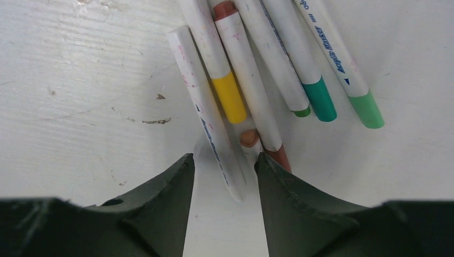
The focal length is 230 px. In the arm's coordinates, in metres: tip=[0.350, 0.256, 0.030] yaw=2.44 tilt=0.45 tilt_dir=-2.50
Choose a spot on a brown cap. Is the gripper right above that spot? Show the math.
Brown cap: at (249, 136)
Going straight down, the gripper lands at: (224, 154)
Offset right in the image ≈ 0.017 m
Offset up in the image ≈ 0.011 m
Image right, in the arm's axes = (cos(yaw), sin(yaw)) = (cos(2.44), sin(2.44)) = (-0.764, 0.645)
Image up, in the arm's axes = (-sin(yaw), cos(yaw)) = (-0.645, -0.764)
Move = offset right × image right + offset up × image up = 0.017 × (-0.764, 0.645) + 0.011 × (-0.645, -0.764) = (-0.020, 0.003) m
Goal = tip + move = (0.350, 0.256) + (-0.020, 0.003) = (0.330, 0.259) m
Distance to move = √((-0.020)² + 0.003²) = 0.02022 m
Lined up (within 0.02 m)? 0.02022 ≥ 0.02, so no
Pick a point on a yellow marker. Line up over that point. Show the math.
Yellow marker: at (207, 29)
Going straight down, the gripper lands at: (224, 154)
Offset right in the image ≈ -0.008 m
Offset up in the image ≈ 0.077 m
Image right, in the arm's axes = (cos(yaw), sin(yaw)) = (cos(2.44), sin(2.44)) = (-0.764, 0.645)
Image up, in the arm's axes = (-sin(yaw), cos(yaw)) = (-0.645, -0.764)
Move = offset right × image right + offset up × image up = -0.008 × (-0.764, 0.645) + 0.077 × (-0.645, -0.764) = (-0.044, -0.064) m
Goal = tip + move = (0.350, 0.256) + (-0.044, -0.064) = (0.306, 0.192) m
Distance to move = √((-0.044)² + (-0.064)²) = 0.078 m
Lined up already (within 0.02 m)? 0.078 ≥ 0.02, so no
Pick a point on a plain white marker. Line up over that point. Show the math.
Plain white marker: at (183, 48)
Going straight down, the gripper lands at: (224, 154)
Offset right in the image ≈ -0.021 m
Offset up in the image ≈ 0.067 m
Image right, in the arm's axes = (cos(yaw), sin(yaw)) = (cos(2.44), sin(2.44)) = (-0.764, 0.645)
Image up, in the arm's axes = (-sin(yaw), cos(yaw)) = (-0.645, -0.764)
Move = offset right × image right + offset up × image up = -0.021 × (-0.764, 0.645) + 0.067 × (-0.645, -0.764) = (-0.027, -0.065) m
Goal = tip + move = (0.350, 0.256) + (-0.027, -0.065) = (0.323, 0.191) m
Distance to move = √((-0.027)² + (-0.065)²) = 0.070 m
Lined up already (within 0.02 m)? 0.070 ≥ 0.02, so no
